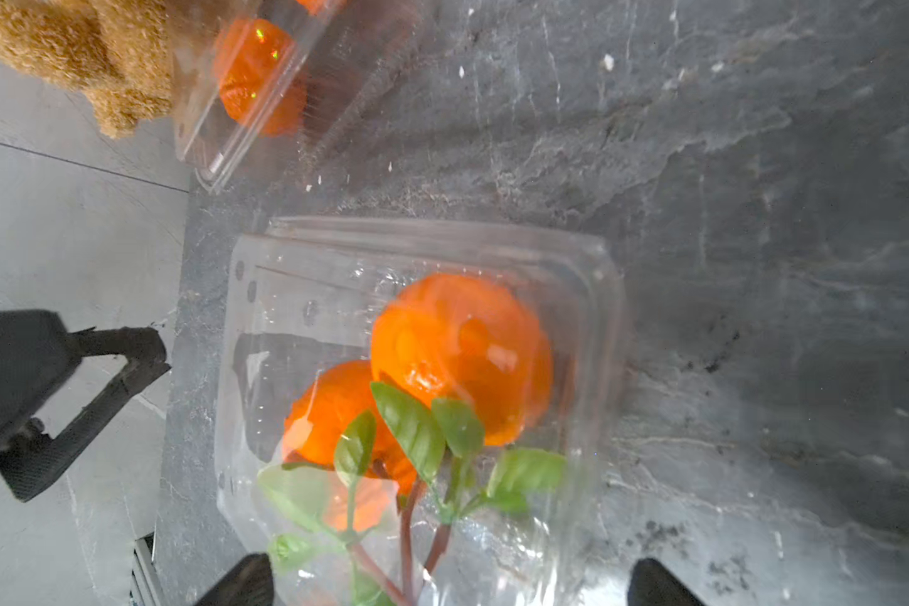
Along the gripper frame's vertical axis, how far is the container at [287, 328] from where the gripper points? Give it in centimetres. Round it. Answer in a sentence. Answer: The up/down move of the end effector in its own frame that lines it up with the container at [287, 328] is 4 cm down.
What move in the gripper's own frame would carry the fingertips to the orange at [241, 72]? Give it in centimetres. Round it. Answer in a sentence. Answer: Shift 12 cm left, 10 cm up and 20 cm forward.
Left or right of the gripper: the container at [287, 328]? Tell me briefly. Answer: Easy: left.
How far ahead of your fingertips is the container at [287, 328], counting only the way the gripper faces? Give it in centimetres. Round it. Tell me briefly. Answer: 20 cm in the pointing direction.
